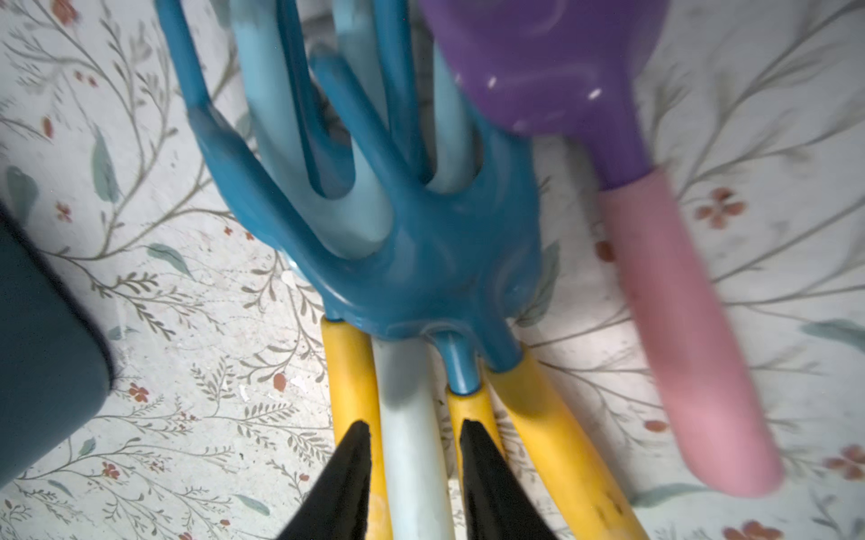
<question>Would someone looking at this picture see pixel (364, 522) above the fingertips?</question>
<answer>No.</answer>
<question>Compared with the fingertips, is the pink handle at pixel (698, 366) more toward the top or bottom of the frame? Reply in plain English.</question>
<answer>The pink handle at pixel (698, 366) is closer to the top edge than the fingertips.</answer>
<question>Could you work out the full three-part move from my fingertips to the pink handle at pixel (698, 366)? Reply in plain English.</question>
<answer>You'd move 87 mm to the right, 19 mm up and 10 mm forward.</answer>
